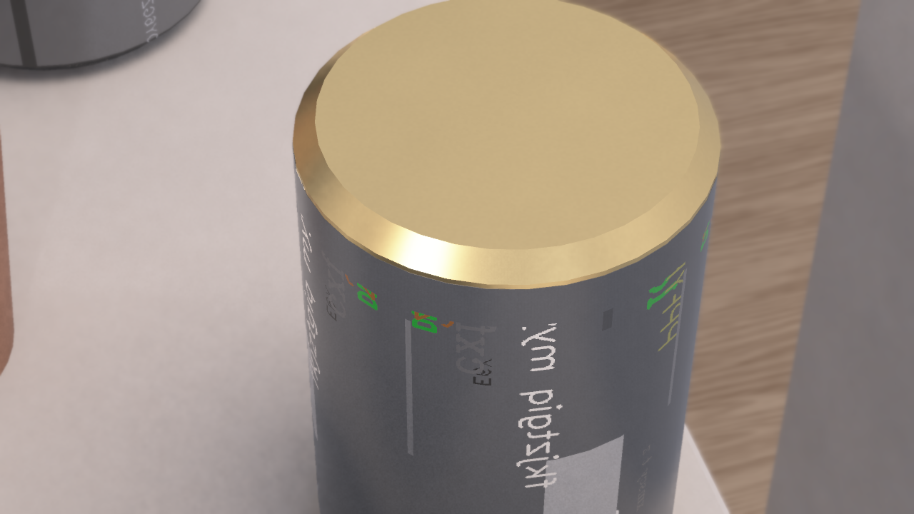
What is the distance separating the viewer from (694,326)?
0.36 metres

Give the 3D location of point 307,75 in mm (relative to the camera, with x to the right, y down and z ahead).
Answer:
(-39, -47, 519)

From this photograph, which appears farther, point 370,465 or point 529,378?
point 370,465

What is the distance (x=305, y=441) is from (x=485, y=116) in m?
0.12

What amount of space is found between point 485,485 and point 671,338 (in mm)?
43

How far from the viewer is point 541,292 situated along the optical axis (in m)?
0.32

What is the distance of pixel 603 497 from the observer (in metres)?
0.37

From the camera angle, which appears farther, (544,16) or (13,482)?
(13,482)

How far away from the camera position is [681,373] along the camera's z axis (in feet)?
1.19

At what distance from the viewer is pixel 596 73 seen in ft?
1.15

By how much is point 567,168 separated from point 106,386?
0.15 meters

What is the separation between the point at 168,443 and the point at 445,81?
0.13 metres

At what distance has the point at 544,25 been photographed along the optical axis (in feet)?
1.18

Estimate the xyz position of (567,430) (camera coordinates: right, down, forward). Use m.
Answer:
(0.019, 0.030, 0.347)

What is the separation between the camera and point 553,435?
1.139 feet

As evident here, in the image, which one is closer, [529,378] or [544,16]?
[529,378]

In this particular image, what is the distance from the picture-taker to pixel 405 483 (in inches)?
14.27
